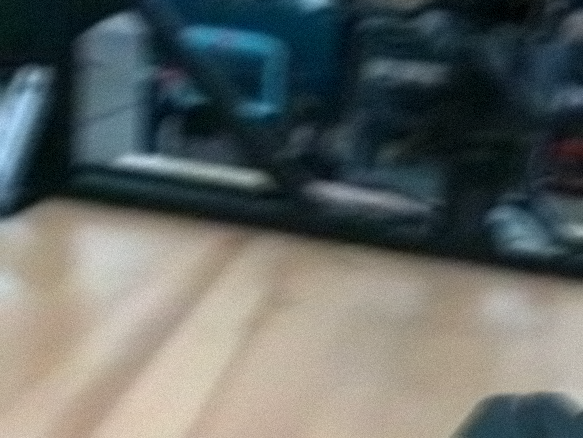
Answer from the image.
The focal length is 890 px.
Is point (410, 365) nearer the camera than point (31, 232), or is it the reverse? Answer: Point (410, 365)
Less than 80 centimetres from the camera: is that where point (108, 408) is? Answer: Yes
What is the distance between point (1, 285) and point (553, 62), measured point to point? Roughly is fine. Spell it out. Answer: Thirty-eight centimetres
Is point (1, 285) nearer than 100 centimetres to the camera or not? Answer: Yes
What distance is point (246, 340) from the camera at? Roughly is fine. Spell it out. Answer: Fifty-six centimetres
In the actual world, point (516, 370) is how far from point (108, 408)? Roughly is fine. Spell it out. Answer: Twenty-five centimetres
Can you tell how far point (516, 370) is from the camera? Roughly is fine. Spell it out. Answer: Fifty-four centimetres
